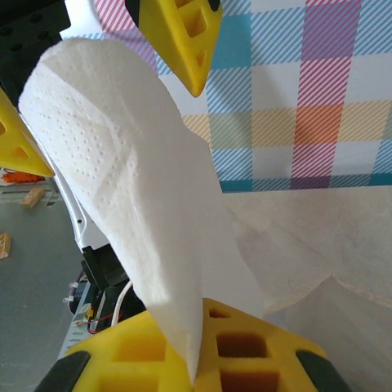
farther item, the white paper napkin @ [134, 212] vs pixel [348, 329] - pixel [348, 329]
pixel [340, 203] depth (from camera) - 0.645 meters
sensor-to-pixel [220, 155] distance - 0.719 meters
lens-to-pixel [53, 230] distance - 0.684 meters
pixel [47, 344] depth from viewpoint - 0.484 meters
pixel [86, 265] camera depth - 0.436 meters
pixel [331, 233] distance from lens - 0.587 meters
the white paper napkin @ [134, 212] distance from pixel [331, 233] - 0.589 meters
